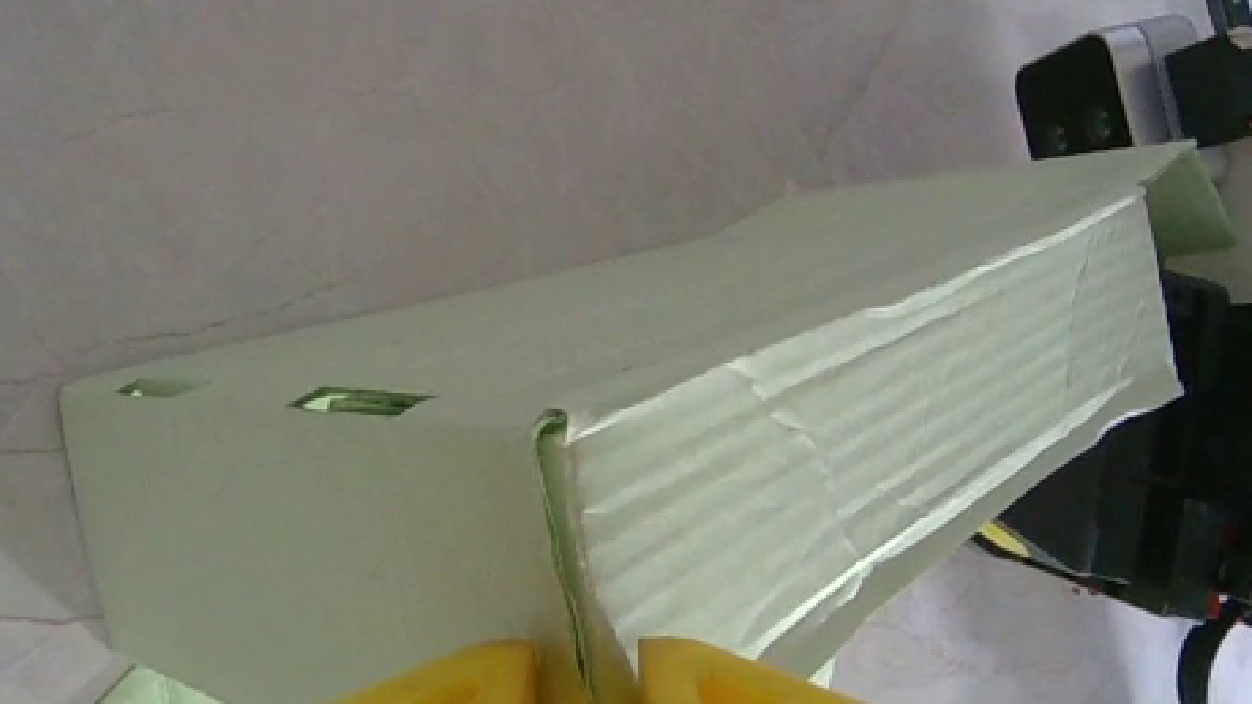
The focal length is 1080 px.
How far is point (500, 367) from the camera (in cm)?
12.2
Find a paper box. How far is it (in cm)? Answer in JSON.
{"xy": [718, 437], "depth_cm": 10.5}
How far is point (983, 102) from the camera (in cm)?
37.2
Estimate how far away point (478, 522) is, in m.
0.098
